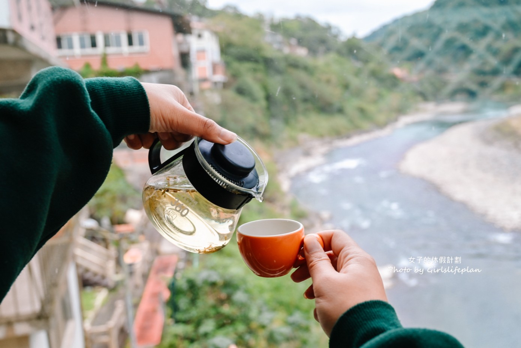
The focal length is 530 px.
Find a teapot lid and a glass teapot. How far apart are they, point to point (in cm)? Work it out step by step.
Teapot lid: at (225, 172), depth ≈ 48.4 cm
Glass teapot: at (202, 192), depth ≈ 49.4 cm
Difference across the image ≈ 2.9 cm
Depth difference = 49.4 - 48.4 = 1.0 cm
Total distance = √(difference across the image² + depth difference²) = √(2.9² + 1.0²) = 3.1 cm
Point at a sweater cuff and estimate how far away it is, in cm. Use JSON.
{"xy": [120, 105], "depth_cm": 49.7}
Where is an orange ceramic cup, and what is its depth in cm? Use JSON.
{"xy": [270, 245], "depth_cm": 52.9}
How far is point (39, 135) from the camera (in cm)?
43.2
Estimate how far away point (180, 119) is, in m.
0.53
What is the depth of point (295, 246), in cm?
53.6
